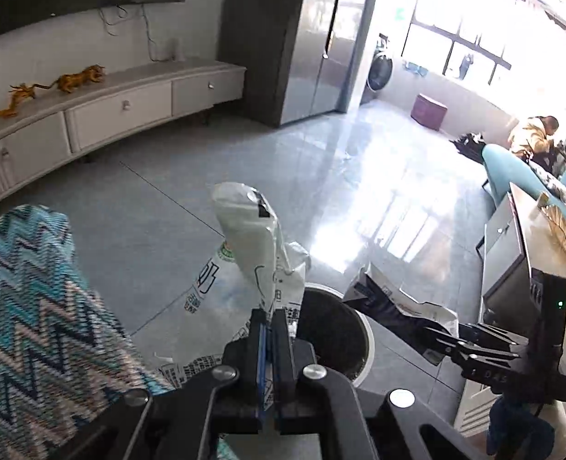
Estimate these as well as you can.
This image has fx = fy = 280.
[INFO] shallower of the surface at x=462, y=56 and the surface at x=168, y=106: surface at x=168, y=106
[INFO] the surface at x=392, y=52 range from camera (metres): 2.9
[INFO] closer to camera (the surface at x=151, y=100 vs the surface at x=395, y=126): surface at x=151, y=100
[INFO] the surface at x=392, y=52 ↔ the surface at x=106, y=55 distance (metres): 3.2
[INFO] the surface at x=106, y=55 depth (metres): 1.1
